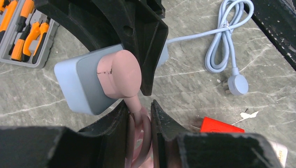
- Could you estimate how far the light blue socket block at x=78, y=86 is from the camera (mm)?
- 99 mm.
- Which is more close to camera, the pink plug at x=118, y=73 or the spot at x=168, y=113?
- The pink plug at x=118, y=73.
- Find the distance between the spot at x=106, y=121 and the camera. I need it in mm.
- 90 mm.
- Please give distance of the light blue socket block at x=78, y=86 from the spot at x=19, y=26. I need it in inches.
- 17.2 in.
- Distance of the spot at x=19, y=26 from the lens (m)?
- 0.391 m.
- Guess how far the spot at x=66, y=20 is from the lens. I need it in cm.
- 12.8 cm.
